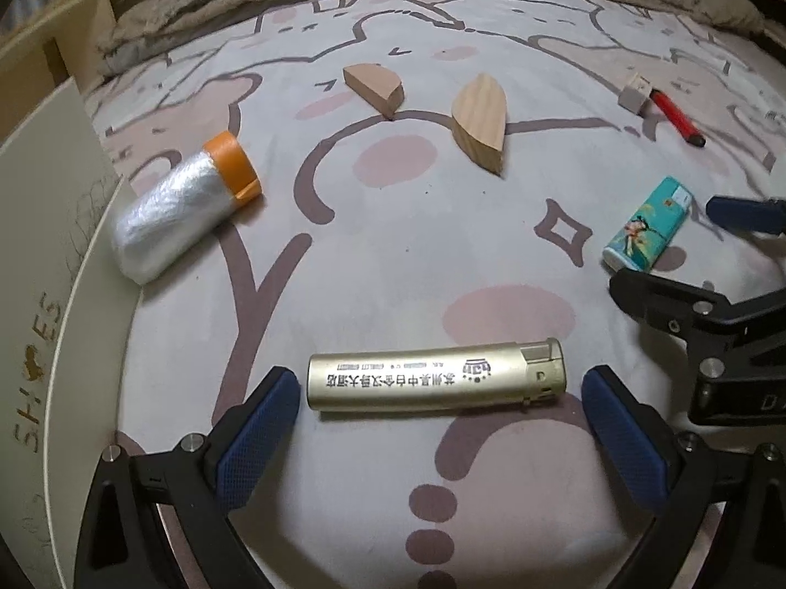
Query: If the arm must grab whichever item is horizontally nearer the left edge of the image, which does it take, the gold lighter or the silver roll?
Result: The silver roll.
Query: A curtain drawn across the picture starting from the left side would cover which first, the silver roll or the gold lighter?
Result: The silver roll.
